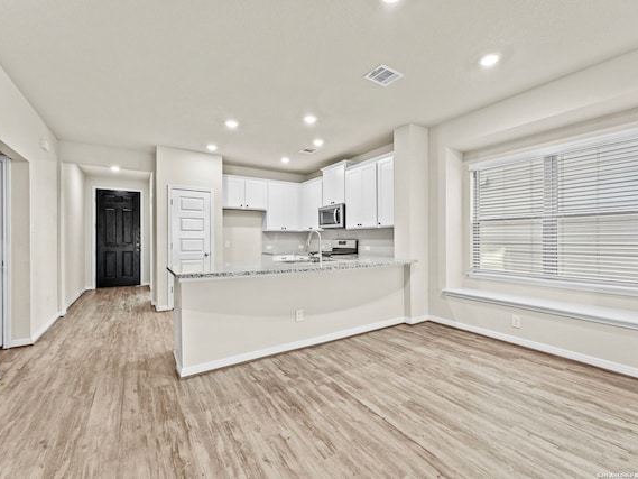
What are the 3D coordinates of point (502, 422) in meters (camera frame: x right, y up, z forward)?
(1.17, -1.16, 1.98)

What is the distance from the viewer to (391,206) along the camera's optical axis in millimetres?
4481

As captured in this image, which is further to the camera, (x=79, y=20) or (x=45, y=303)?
(x=45, y=303)

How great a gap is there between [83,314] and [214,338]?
356 centimetres

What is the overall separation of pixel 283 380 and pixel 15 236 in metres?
3.30

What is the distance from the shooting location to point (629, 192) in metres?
2.76

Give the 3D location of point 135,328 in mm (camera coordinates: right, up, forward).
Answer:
(-2425, -1175, 4352)

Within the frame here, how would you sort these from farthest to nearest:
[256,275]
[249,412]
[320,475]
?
[256,275]
[249,412]
[320,475]

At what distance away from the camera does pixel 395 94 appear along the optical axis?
327cm

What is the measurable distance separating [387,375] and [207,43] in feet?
9.88

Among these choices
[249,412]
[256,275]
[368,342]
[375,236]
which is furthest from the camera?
[375,236]

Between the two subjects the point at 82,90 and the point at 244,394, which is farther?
the point at 82,90

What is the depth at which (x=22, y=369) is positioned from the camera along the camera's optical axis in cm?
299

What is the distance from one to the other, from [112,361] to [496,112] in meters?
4.67

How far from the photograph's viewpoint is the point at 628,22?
2.11 meters

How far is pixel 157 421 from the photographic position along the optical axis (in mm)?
2106

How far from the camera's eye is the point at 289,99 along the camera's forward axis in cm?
343

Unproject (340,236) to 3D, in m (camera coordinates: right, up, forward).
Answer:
(0.43, 0.06, 6.29)

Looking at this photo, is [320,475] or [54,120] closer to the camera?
[320,475]

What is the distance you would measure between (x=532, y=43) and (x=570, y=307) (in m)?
2.36

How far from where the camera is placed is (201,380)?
8.77 feet

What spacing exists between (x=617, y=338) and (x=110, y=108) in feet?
18.0

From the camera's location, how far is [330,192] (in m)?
5.77
